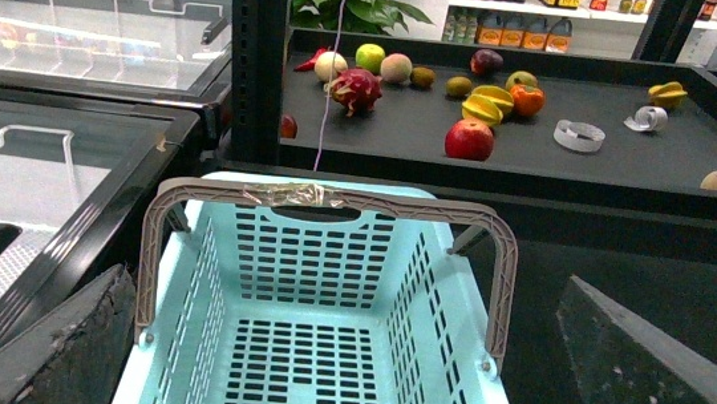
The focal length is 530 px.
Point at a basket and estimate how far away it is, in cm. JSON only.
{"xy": [311, 362], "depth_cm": 67.1}
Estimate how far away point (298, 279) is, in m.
0.717
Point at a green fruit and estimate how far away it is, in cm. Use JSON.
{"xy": [458, 85], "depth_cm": 145.2}
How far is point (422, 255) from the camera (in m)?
0.617
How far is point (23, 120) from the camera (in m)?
0.873
